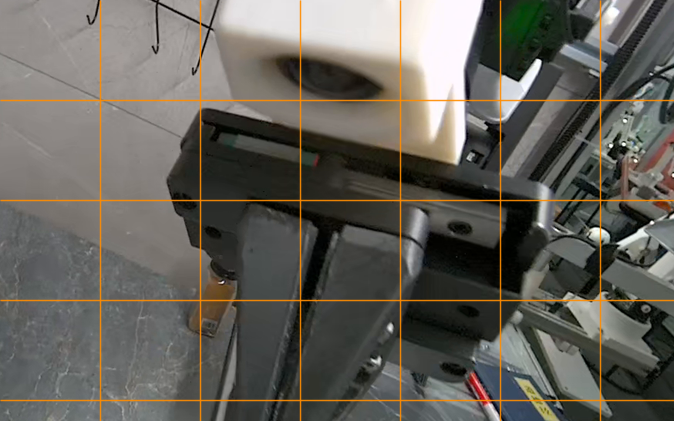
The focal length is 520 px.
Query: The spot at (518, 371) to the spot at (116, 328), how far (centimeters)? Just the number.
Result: 72.8
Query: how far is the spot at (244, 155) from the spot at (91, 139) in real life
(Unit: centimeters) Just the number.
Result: 67.5
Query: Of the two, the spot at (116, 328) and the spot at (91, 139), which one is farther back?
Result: spot at (91, 139)
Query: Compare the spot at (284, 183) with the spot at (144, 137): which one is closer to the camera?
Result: spot at (284, 183)
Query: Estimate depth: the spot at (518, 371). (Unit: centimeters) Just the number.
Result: 101.0
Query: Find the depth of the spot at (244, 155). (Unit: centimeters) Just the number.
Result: 14.3
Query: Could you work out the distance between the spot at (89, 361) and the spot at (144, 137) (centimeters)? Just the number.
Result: 31.8
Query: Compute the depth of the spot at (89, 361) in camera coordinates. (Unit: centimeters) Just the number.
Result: 53.8
